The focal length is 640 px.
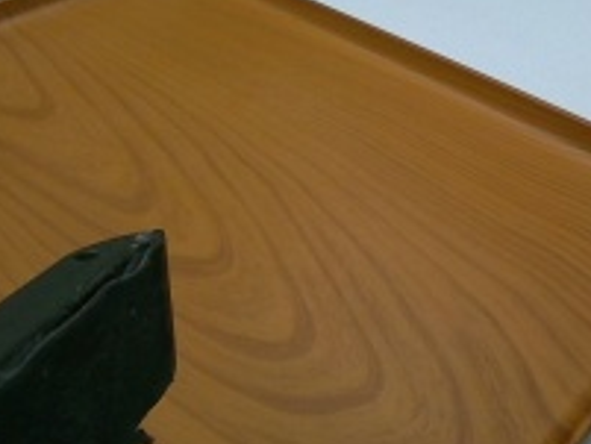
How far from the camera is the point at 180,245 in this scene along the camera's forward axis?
0.24 m

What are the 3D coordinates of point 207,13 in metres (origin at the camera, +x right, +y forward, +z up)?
(-0.047, 0.366, 0.116)

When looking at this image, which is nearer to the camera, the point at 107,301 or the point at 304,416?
the point at 107,301

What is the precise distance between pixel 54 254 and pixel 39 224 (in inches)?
0.76

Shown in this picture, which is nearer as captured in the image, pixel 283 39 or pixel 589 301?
pixel 589 301

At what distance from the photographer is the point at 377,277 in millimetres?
212

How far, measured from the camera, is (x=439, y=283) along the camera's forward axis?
0.673 feet

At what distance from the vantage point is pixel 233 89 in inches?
12.05

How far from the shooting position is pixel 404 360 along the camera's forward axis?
0.19 metres

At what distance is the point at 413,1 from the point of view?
0.35m

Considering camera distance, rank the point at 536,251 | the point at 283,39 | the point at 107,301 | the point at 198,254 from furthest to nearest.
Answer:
1. the point at 283,39
2. the point at 198,254
3. the point at 536,251
4. the point at 107,301

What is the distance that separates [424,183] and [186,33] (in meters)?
0.18

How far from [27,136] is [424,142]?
0.17 m

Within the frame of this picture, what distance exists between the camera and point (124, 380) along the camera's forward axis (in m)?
0.08

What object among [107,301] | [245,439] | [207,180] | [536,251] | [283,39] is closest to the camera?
[107,301]

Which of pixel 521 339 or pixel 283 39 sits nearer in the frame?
pixel 521 339

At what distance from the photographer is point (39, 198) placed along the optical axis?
0.27 meters

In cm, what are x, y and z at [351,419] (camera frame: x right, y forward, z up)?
(1.6, 17.8, -5.5)

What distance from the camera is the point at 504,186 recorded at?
0.760 feet

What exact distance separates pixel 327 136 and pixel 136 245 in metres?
0.19

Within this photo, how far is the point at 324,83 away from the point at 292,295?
12.4cm

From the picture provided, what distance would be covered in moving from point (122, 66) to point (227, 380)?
19.9 centimetres

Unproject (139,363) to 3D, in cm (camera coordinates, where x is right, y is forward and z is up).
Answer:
(-1.9, 8.7, -1.8)
